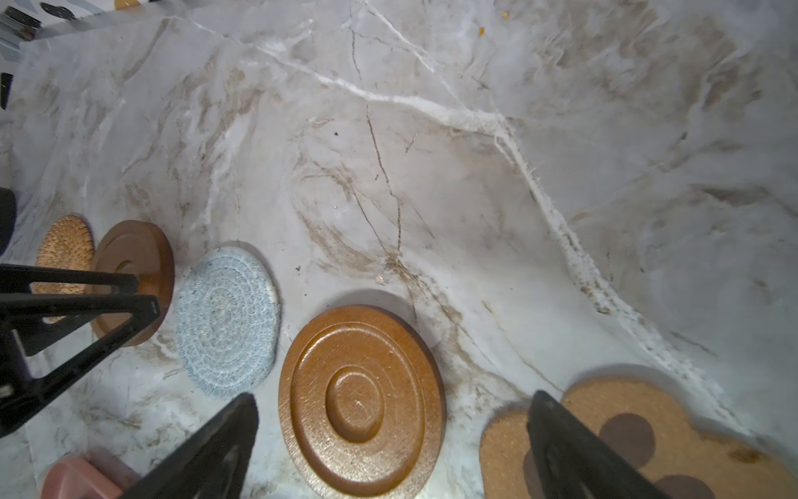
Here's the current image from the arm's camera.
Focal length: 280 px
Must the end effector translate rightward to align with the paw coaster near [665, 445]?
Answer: yes
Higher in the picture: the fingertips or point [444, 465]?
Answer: the fingertips
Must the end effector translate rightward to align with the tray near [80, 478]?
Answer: no
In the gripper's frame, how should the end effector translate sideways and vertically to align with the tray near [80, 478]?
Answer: left by 0.286m / down by 0.206m
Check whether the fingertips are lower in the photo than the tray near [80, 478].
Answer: no
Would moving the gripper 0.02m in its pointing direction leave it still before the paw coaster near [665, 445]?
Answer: no
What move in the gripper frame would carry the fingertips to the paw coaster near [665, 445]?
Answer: right by 0.120m / down by 0.040m / forward by 0.010m
